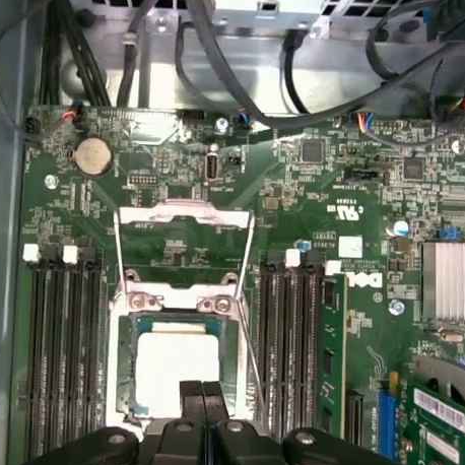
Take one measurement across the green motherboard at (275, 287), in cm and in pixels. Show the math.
Real span ≈ 22.5 cm
Endpoints: (17, 287), (421, 287)
Apparent span = 421 - 17 = 404 px
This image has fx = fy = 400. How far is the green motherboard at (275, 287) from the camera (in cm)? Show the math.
Distance = focal length · real span / apparent span = 400 · 22.5 / 404 = 22.3 cm
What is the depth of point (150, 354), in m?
0.212
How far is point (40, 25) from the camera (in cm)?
24.0
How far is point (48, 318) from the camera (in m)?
0.219
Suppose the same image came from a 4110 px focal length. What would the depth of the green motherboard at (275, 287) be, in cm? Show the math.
Distance = focal length · real span / apparent span = 4110 · 22.5 / 404 = 228.9 cm
